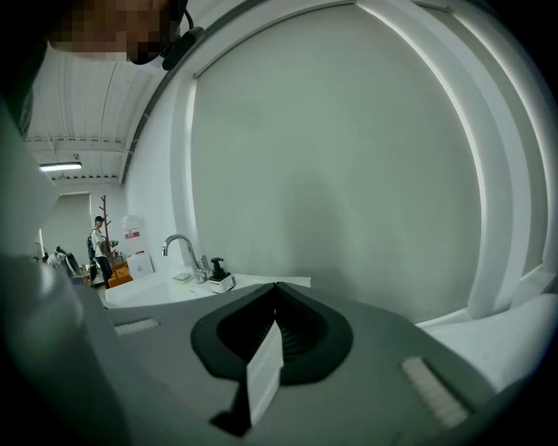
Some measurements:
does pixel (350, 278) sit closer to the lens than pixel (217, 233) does Yes
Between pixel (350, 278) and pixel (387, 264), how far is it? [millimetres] About 143 millimetres
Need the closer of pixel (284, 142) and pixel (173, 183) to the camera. Pixel (284, 142)
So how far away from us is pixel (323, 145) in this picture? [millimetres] About 457 millimetres
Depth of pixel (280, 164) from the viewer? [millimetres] About 528 millimetres
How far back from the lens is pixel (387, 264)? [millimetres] About 373 millimetres
